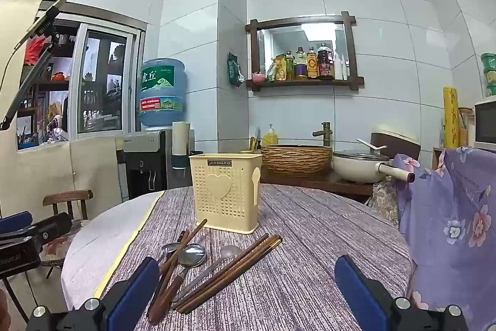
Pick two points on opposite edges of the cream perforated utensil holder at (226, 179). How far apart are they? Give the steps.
Actual size ~ 15.7 cm
Opposite edges: (222, 229), (226, 153)
Size in pixels = sqrt((226 - 222)**2 + (229 - 153)**2) = 76 px
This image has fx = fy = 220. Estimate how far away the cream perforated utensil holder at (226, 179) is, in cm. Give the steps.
Distance = focal length * actual size / size in pixels = 220 * 15.7 / 76 = 45.4 cm
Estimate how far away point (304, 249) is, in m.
0.367
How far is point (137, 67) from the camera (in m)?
1.080
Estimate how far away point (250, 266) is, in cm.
31.8
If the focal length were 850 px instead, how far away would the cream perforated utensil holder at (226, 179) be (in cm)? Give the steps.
Distance = focal length * actual size / size in pixels = 850 * 15.7 / 76 = 175.6 cm
